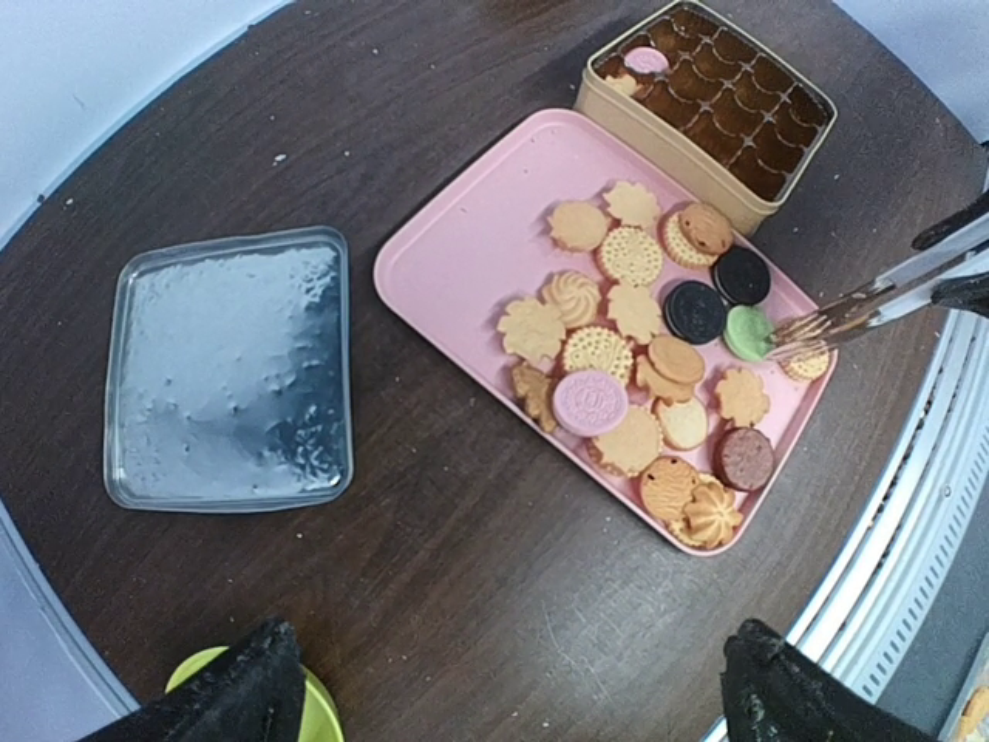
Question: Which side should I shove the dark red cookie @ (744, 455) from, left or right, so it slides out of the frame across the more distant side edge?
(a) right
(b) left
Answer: (a) right

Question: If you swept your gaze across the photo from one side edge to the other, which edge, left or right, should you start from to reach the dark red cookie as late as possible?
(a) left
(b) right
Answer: (a) left

